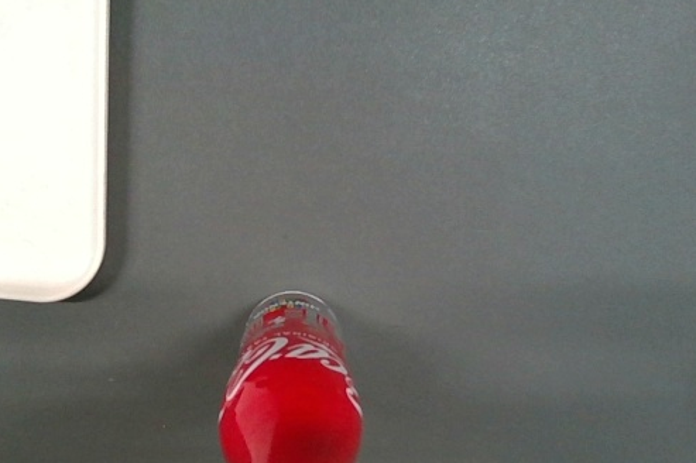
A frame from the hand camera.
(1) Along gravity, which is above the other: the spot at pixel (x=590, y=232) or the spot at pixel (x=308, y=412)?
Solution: spot at pixel (x=308, y=412)
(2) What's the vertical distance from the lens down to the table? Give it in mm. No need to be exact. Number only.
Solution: 284
